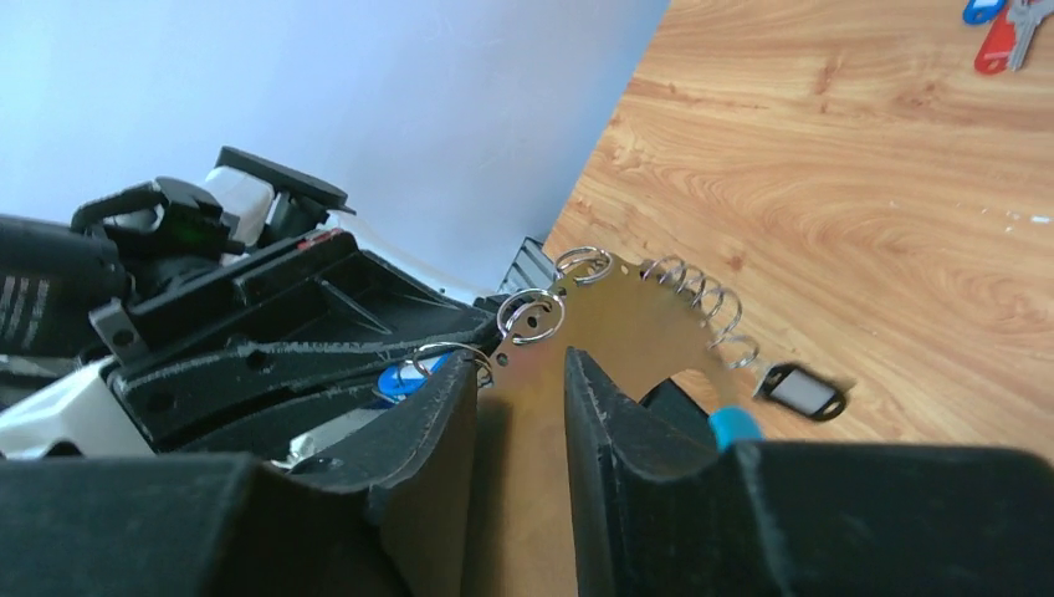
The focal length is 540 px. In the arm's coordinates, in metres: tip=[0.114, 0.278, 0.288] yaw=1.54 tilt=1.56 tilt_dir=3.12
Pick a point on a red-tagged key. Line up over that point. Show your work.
Red-tagged key: pixel (989, 62)
Where the gripper would land: (962, 523)
Offset right in the picture ≈ 0.136 m
Offset up in the picture ≈ 0.241 m
Picture right, in the arm's axes = (cos(yaw), sin(yaw)) = (cos(1.54), sin(1.54)) = (0.031, 1.000)
Picture up, in the arm's axes = (-sin(yaw), cos(yaw)) = (-1.000, 0.031)
Move = offset right · picture right + offset up · picture up = 0.136 · (0.031, 1.000) + 0.241 · (-1.000, 0.031) = (-0.237, 0.143) m
Goal = tip + move = (0.114, 0.278) + (-0.237, 0.143) = (-0.123, 0.421) m
Distance to move = √((-0.237)² + 0.143²) = 0.277 m
Already lined up (within 0.02 m)? 0.277 ≥ 0.02, so no
